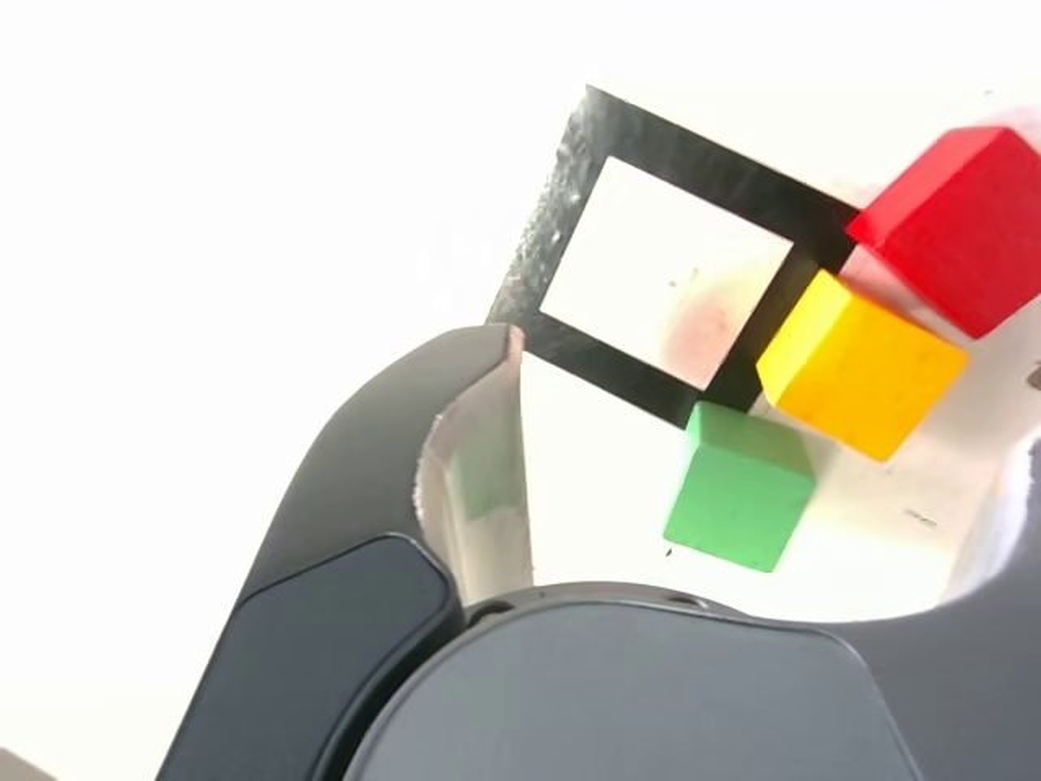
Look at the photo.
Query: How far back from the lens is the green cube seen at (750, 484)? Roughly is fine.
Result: 21 cm
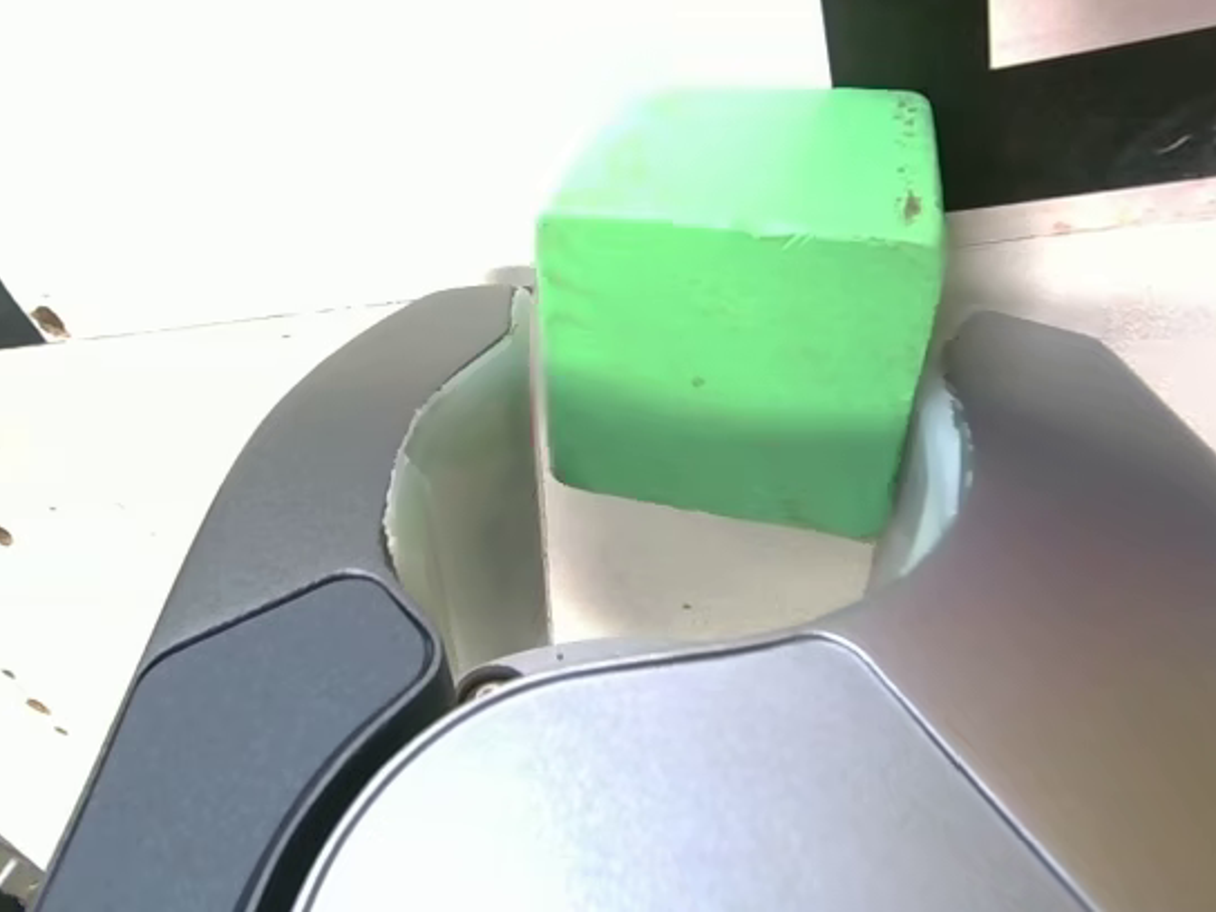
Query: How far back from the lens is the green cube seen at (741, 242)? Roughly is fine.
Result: 9 cm
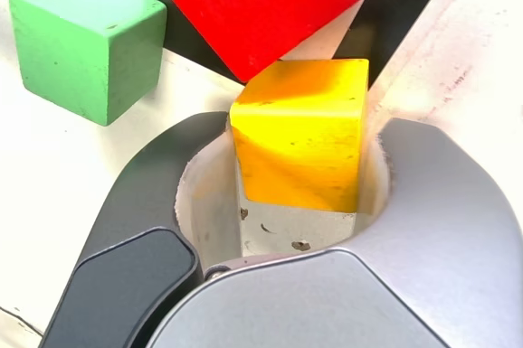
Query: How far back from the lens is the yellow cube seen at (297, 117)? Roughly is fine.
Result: 10 cm
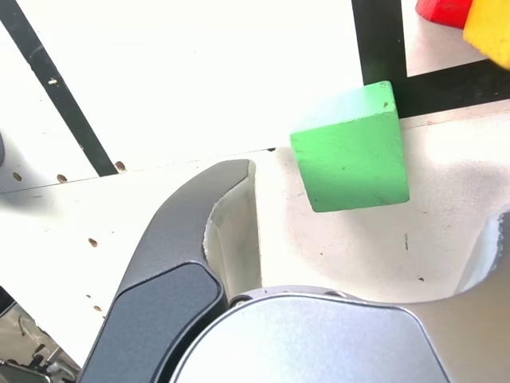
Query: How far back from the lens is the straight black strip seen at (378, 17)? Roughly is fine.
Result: 13 cm
